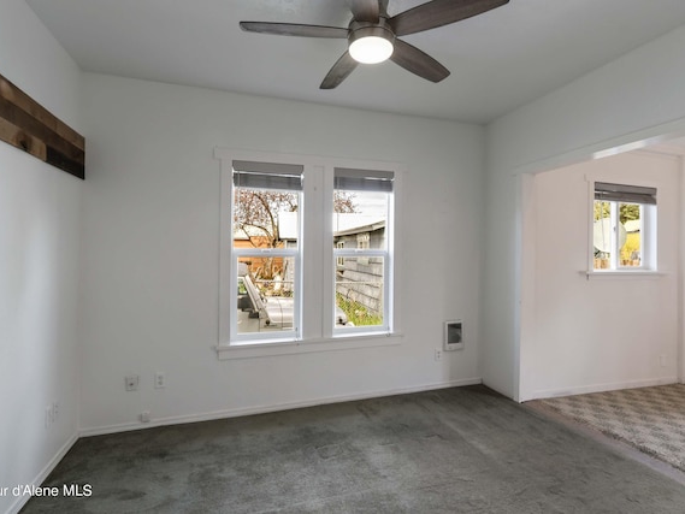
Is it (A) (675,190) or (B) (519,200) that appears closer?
(B) (519,200)

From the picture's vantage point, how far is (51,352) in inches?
99.6

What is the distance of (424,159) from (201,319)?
263cm

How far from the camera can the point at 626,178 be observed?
4.07 meters

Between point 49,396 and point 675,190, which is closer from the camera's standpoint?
point 49,396

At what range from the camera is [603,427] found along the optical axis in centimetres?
304

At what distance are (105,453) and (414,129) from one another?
3.77m

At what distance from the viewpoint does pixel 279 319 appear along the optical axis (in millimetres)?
3561

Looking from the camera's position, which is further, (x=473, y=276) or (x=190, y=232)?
(x=473, y=276)

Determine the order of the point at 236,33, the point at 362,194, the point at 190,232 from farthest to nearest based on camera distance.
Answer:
the point at 362,194 > the point at 190,232 > the point at 236,33

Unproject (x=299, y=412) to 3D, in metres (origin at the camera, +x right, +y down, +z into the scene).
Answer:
(-0.38, 1.38, 3.39)

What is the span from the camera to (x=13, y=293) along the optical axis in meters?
2.08

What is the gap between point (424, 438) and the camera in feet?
9.47

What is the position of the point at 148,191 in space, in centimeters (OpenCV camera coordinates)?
(-157, -53, 312)

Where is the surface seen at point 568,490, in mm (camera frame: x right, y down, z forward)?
(1351, 1392, 2232)

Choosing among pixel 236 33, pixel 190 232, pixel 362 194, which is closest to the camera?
pixel 236 33

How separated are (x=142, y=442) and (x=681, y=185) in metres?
5.94

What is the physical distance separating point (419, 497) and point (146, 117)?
336cm

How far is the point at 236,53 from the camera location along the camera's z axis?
2.68m

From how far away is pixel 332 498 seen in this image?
7.17 feet

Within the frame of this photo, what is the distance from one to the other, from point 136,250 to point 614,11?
360cm

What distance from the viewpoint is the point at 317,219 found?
354 cm

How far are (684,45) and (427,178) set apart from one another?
2.10m
